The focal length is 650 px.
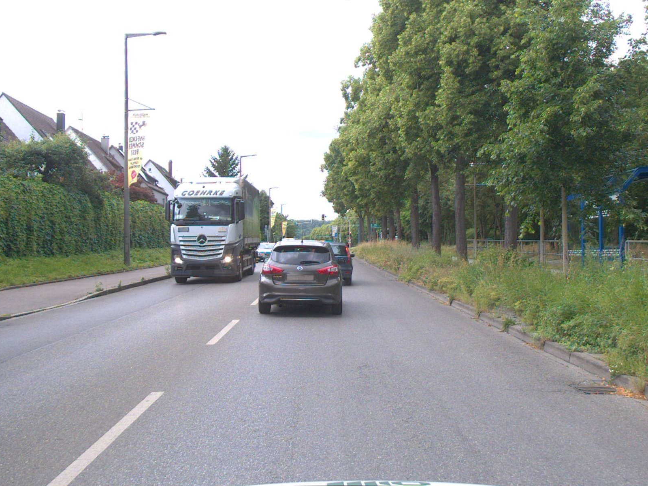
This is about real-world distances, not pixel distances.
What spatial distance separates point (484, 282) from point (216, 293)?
341 inches

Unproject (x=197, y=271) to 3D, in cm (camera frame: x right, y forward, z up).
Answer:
(-478, 2488, -104)

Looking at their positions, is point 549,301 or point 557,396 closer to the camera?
point 557,396

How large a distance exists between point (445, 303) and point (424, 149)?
782 centimetres

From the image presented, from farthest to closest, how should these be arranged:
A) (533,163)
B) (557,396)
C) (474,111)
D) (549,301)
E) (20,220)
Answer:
(20,220), (474,111), (533,163), (549,301), (557,396)

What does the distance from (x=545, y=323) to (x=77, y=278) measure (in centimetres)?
1921

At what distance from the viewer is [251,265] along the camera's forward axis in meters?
29.1

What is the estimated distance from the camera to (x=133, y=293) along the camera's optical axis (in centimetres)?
2065

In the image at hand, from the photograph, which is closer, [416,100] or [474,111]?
[474,111]

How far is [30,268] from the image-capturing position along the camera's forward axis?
2288 cm

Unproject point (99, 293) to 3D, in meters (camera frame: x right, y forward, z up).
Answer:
(-6.63, 19.56, -1.43)

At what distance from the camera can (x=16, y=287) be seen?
65.0 ft

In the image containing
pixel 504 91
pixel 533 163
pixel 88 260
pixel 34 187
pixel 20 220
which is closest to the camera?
pixel 533 163

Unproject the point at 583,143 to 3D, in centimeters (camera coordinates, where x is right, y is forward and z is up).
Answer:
(606, 1506, 220)

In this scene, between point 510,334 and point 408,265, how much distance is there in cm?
1590

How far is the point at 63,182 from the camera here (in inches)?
1320

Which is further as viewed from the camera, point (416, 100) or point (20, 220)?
point (20, 220)

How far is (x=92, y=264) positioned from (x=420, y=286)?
14.7 meters

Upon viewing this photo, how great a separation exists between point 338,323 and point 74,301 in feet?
30.1

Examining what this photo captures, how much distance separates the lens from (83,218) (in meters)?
30.9

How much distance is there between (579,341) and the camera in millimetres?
9029

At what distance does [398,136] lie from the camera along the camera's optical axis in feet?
94.5

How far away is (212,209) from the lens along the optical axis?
26360 mm
